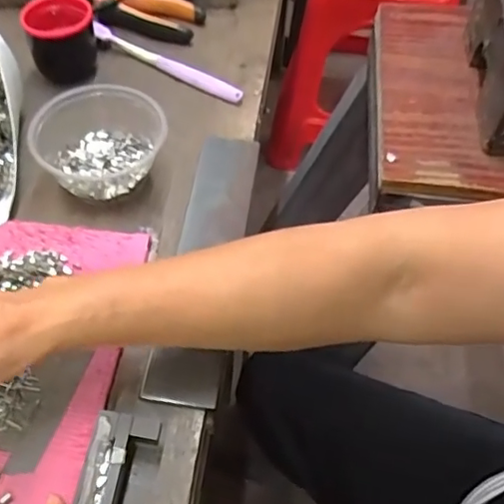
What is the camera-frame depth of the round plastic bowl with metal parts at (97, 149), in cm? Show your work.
Edges: (27, 138), (166, 138)
Actual size parallel to the image plane ~ 11.5 cm
Apparent size = 166 - 27 = 139 px
Focal length ~ 570 px
Depth = focal length * actual size / apparent size = 570 * 11.5 / 139 = 47.2 cm
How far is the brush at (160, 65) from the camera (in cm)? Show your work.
Edges: (93, 29), (242, 99)
Actual size parallel to the image plane ~ 16.5 cm
Apparent size = sqrt((242 - 93)**2 + (99 - 29)**2) = 165 px
Depth = focal length * actual size / apparent size = 570 * 16.5 / 165 = 57.0 cm
